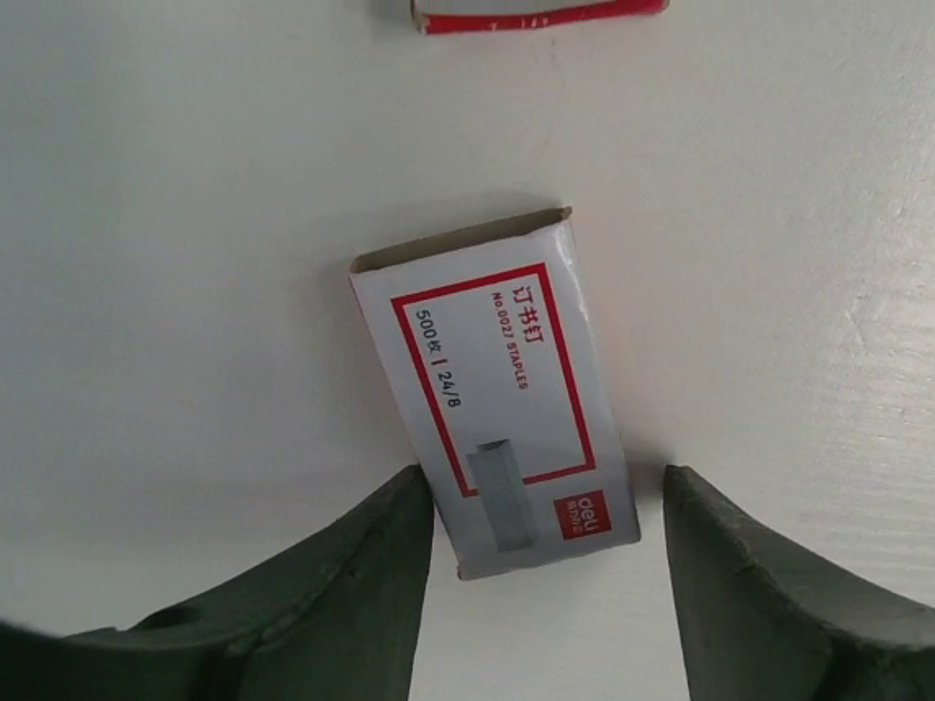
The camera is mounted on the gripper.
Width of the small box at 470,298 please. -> 3.7 cm.
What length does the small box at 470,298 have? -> 6.8 cm.
